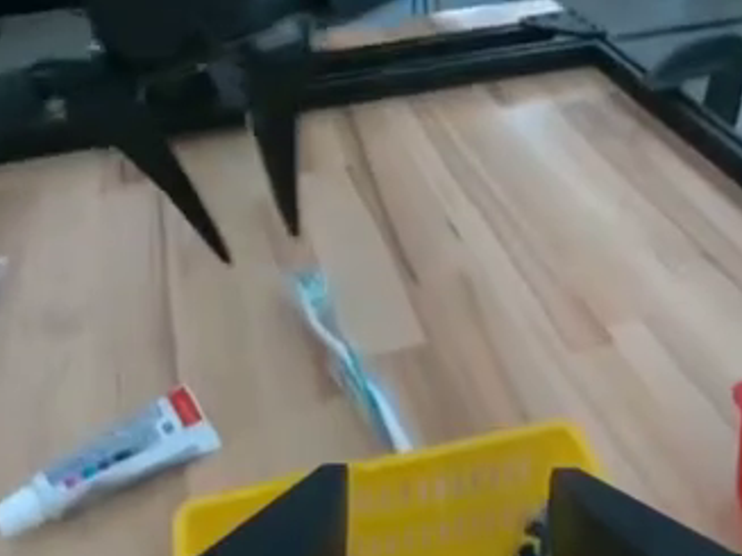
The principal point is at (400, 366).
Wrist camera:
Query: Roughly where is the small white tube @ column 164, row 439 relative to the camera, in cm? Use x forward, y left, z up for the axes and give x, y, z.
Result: (34.6, 10.8, -3.4)
